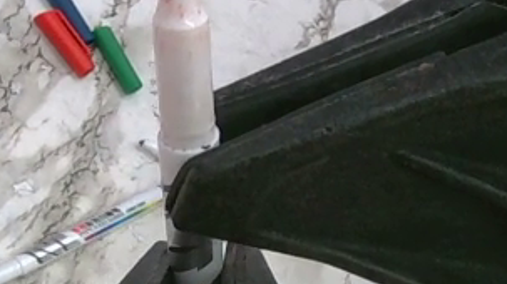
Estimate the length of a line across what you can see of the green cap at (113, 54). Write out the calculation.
Real size: about 4.2 cm
Opposite edges: (98, 27), (134, 90)
Apparent size = sqrt((134 - 98)^2 + (90 - 27)^2) = 73 px
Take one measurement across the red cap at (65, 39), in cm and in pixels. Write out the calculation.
Real size: about 4.1 cm
Opposite edges: (43, 12), (91, 70)
Apparent size = sqrt((91 - 43)^2 + (70 - 12)^2) = 75 px
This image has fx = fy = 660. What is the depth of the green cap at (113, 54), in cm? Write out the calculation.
Distance from the camera = focal length * real size / apparent size = 660 * 4.2 / 73 = 38.0 cm
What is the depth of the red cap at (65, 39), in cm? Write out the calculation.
Distance from the camera = focal length * real size / apparent size = 660 * 4.1 / 75 = 36.1 cm
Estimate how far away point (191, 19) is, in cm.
9.3
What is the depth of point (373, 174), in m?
0.105
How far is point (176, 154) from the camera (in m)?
0.106
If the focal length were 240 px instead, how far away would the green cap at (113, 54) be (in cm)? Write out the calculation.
Distance from the camera = focal length * real size / apparent size = 240 * 4.2 / 73 = 13.8 cm
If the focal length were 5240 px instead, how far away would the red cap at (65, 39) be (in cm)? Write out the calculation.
Distance from the camera = focal length * real size / apparent size = 5240 * 4.1 / 75 = 286.5 cm
